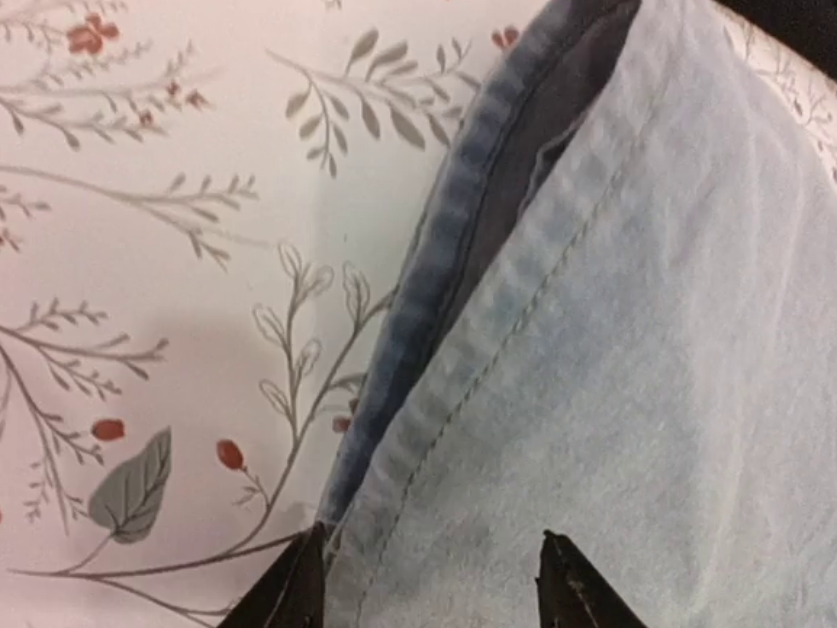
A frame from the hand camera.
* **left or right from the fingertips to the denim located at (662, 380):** Right
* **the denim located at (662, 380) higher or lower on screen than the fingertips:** Higher
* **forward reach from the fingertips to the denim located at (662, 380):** 7.1 centimeters
